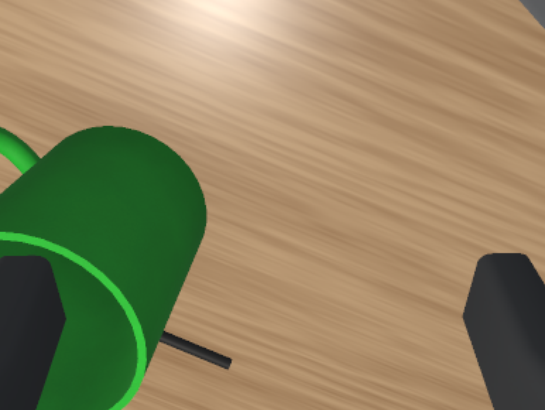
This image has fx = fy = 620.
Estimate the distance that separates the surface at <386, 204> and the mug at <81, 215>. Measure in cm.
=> about 14 centimetres
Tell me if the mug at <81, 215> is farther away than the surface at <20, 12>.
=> nope
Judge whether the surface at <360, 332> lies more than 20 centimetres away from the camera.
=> yep
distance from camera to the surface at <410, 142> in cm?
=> about 27 centimetres
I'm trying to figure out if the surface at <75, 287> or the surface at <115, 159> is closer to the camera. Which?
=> the surface at <115, 159>
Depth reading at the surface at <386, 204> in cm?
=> about 28 centimetres
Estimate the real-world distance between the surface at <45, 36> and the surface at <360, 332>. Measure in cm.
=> about 21 centimetres
